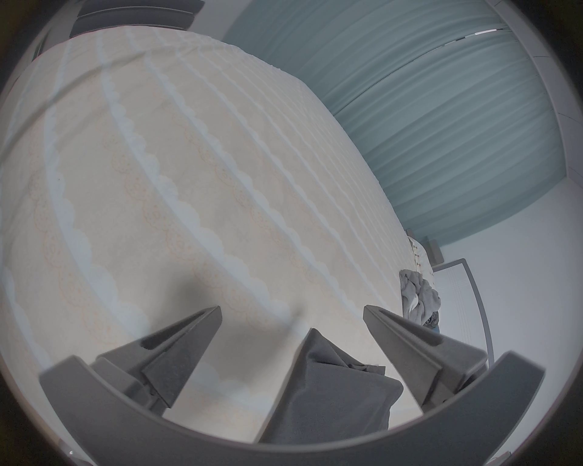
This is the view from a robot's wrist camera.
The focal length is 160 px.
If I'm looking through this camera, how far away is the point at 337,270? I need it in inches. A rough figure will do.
9 in
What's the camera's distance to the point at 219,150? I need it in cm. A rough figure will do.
15 cm
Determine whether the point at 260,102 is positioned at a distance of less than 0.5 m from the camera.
Yep
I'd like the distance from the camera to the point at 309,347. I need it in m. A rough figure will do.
0.13 m
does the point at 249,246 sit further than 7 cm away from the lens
Yep
